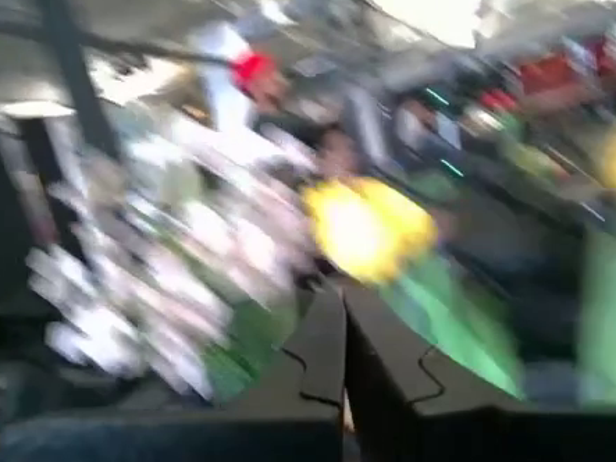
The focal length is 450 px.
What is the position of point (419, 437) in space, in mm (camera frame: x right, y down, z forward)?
(13, 25, 55)

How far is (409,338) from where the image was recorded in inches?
3.05

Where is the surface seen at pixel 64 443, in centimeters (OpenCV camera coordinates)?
(-1.9, 1.7, 3.4)

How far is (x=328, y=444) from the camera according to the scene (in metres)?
0.04

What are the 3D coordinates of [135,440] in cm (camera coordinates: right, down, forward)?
(-1.3, 1.6, 3.4)

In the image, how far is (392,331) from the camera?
8.1 centimetres

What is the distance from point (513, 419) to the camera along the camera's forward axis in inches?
1.41

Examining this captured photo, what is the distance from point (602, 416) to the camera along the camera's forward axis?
0.04 metres

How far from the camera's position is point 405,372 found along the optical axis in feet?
0.22

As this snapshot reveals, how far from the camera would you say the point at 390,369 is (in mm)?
67

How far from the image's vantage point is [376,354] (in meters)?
0.07

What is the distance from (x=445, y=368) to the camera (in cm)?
6.7
